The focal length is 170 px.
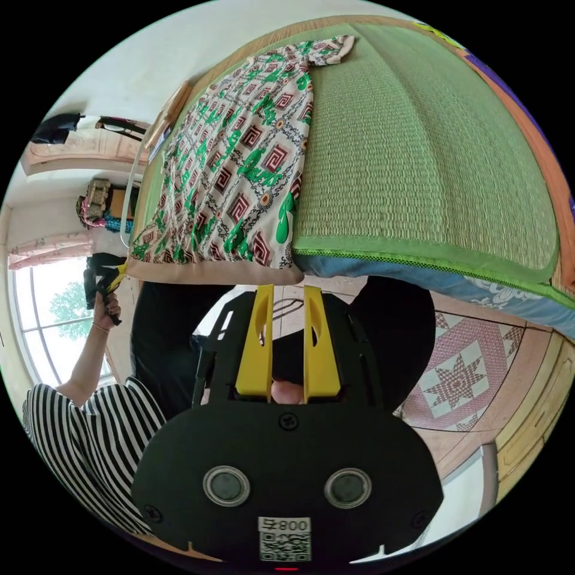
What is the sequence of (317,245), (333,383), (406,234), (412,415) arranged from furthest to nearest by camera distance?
(412,415) > (317,245) > (406,234) > (333,383)

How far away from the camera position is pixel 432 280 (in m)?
0.131

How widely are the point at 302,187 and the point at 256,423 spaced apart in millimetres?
201

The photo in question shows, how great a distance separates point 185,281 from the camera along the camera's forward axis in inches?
14.40

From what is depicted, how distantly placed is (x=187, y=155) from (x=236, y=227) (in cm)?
38.5

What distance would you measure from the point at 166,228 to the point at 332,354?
1.643ft

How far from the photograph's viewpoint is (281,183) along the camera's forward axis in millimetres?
174

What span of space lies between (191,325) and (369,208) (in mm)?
467

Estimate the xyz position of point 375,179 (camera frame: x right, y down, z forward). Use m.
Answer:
(0.081, -0.106, 0.126)

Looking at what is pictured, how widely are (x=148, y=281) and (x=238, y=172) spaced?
39.8 cm

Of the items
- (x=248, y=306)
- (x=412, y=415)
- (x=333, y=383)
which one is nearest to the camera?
(x=333, y=383)

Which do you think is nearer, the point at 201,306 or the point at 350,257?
the point at 350,257

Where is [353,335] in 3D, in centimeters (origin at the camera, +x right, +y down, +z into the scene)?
(3.3, 2.2, 8.1)

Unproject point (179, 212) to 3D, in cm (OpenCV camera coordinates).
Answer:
(-26.3, -18.8, 32.4)

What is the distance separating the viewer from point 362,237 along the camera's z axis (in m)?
0.143

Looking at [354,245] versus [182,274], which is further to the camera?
[182,274]

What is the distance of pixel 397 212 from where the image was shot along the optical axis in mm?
124

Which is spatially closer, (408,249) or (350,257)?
(408,249)

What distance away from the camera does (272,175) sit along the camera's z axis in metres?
0.181

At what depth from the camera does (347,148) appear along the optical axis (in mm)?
132

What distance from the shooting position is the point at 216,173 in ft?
0.778

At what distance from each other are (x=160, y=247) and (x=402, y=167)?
0.521m

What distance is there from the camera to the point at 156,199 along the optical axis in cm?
46.0
